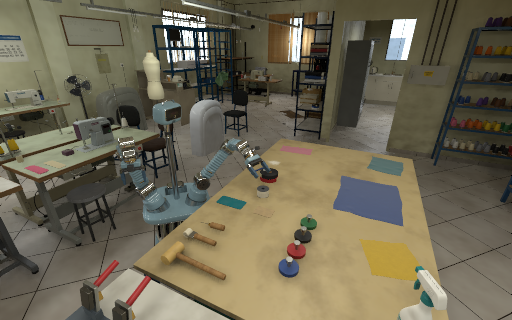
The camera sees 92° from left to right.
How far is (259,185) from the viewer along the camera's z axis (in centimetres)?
157.2

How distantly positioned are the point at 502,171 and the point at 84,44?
7589mm

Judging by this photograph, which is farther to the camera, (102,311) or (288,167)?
(288,167)

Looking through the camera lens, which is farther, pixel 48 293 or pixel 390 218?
pixel 48 293

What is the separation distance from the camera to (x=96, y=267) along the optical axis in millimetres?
2043

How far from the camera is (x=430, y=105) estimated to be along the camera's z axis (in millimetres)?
3859

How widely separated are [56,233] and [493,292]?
370.9 centimetres

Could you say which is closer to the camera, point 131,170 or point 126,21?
point 131,170

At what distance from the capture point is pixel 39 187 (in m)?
2.143

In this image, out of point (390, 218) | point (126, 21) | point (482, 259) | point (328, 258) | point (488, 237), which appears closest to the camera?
point (328, 258)

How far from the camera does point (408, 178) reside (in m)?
1.668

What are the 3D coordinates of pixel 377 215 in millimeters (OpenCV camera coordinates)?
(633, 289, 1295)

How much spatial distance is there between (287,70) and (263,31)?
1.664 meters

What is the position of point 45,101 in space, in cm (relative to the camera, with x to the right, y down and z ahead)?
(-374.6, -104.1, 442.3)

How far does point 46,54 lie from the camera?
14.275 feet

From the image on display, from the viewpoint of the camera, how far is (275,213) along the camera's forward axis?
130.7 centimetres

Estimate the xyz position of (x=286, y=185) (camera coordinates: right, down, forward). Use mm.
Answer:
(193, 162, 1574)

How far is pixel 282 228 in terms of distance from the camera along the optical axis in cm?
119.9

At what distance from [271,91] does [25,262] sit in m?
9.015

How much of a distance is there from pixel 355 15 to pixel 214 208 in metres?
3.957

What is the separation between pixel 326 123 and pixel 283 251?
394.6cm

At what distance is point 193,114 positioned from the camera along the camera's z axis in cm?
393.7

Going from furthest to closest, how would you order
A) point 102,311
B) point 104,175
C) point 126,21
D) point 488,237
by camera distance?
point 126,21 > point 104,175 > point 488,237 > point 102,311
